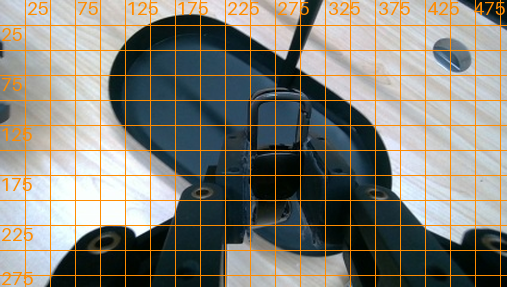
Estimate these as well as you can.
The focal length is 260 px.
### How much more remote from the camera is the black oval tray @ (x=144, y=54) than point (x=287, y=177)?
~19.0 cm.

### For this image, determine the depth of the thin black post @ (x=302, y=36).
~20.5 cm.

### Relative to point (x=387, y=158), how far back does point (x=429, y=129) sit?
~4.9 cm.

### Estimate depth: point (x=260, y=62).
~29.0 cm.

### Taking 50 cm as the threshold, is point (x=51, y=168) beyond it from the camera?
No.

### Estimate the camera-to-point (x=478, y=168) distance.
~28.6 cm.

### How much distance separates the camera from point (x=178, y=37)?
~29.7 cm.

